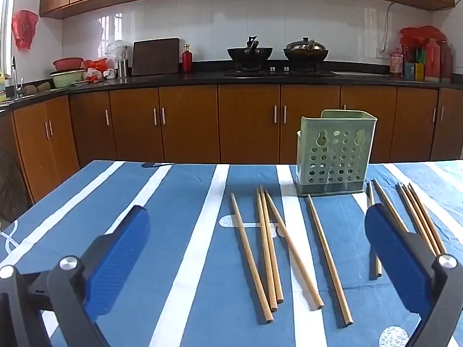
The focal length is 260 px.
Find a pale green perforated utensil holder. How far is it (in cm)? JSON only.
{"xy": [333, 156], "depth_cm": 42.7}
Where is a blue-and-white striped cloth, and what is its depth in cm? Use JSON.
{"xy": [183, 333], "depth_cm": 18.1}
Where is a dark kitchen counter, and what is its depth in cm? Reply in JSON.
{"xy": [174, 78], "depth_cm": 161.8}
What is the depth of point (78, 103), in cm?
152.0
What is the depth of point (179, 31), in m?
1.943
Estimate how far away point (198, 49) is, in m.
1.987
